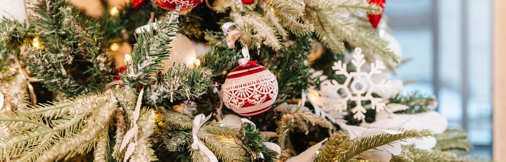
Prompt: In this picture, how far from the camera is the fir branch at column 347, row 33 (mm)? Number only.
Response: 619

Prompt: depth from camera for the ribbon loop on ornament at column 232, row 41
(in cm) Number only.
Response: 54.4

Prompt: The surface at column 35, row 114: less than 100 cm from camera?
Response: yes

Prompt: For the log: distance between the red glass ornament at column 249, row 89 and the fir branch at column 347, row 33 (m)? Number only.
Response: 0.212

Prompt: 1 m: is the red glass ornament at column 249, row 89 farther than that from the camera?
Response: no

